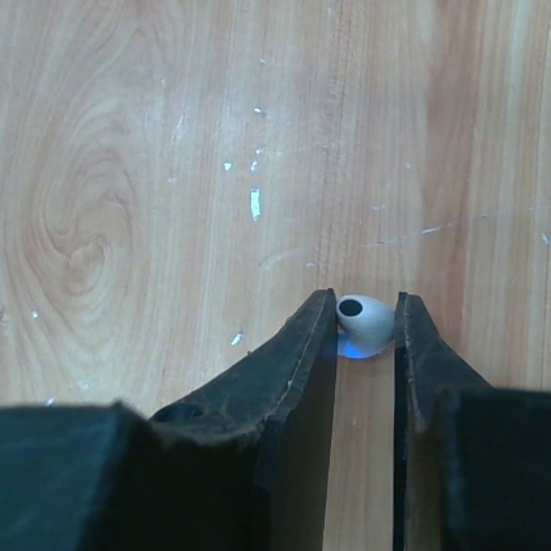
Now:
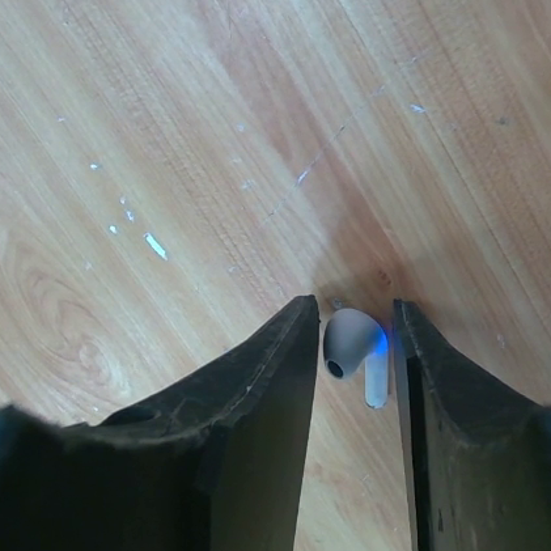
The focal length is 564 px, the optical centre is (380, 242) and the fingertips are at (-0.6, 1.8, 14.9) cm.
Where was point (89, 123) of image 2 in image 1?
[284, 79]
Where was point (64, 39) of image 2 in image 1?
[319, 17]
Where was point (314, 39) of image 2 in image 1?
[505, 146]
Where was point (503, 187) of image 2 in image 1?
out of view
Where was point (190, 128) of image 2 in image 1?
[366, 139]
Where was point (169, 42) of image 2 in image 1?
[399, 75]
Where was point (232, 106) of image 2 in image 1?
[412, 147]
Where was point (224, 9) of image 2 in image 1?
[457, 81]
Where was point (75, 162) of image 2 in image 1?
[243, 97]
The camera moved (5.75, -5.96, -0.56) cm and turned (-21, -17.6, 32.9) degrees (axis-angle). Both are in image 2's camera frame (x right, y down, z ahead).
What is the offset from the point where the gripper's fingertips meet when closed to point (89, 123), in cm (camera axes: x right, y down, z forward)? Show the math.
Same point in image 1: (284, 79)
Lens distortion: small
Without the rotation = (284, 79) rotated by (21, 17.6, -32.9) degrees = (301, -117)
Shift in y = -117 - 123 = -240 px
Pixels from centre = -117 - 242 = -359 px
Depth = (focal length × move down - pixels from centre × move ahead) / shift = (564 × (-5.96) - (-359) × (-0.56)) / (-240) = (-3361.44 - 201.04) / (-240) = -3562.48 / (-240) = 14.8 cm
Right of the camera = (x - centre x) × depth / focal length = (89 - 380) × 14.8 / 564 = -7.6 cm
Down from the camera = (y - centre y) × depth / focal length = (123 - 242) × 14.8 / 564 = -3.1 cm
Offset = (right, down, depth) - fingertips = (-7.6, -3.1, 14.8) - (-0.6, 1.8, 14.9) = (-7.0, -4.9, -0.1) cm
Would closing now pinch that exact spot? no
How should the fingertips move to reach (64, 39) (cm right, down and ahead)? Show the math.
Same point in image 1: (319, 17)
Lens distortion: small
Without the rotation = (319, 17) rotated by (21, 17.6, -32.9) degrees = (287, -217)
Shift in y = -217 - 39 = -256 px
Pixels from centre = -217 - 242 = -459 px
Depth = (focal length × move down - pixels from centre × move ahead) / shift = (564 × (-5.96) - (-459) × (-0.56)) / (-256) = (-3361.44 - 257.04) / (-256) = -3618.48 / (-256) = 14.1 cm
Right of the camera = (x - centre x) × depth / focal length = (64 - 380) × 14.1 / 564 = -7.9 cm
Down from the camera = (y - centre y) × depth / focal length = (39 - 242) × 14.1 / 564 = -5.1 cm
Offset = (right, down, depth) - fingertips = (-7.9, -5.1, 14.1) - (-0.6, 1.8, 14.9) = (-7.3, -6.9, -0.8) cm
Would closing now pinch that exact spot? no
